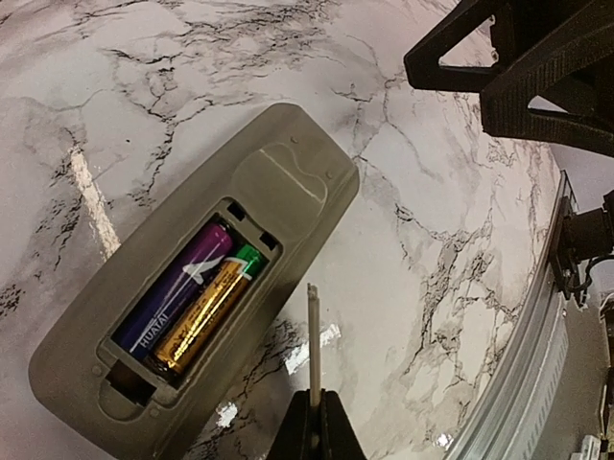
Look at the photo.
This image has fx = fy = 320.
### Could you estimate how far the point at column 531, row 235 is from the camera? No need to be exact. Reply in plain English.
The camera sees the point at column 531, row 235 at a depth of 0.27m.

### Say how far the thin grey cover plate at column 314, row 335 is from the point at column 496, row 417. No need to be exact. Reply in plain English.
Measured in 3D, the distance from the thin grey cover plate at column 314, row 335 to the point at column 496, row 417 is 0.18m.

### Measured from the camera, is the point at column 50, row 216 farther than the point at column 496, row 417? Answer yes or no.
no

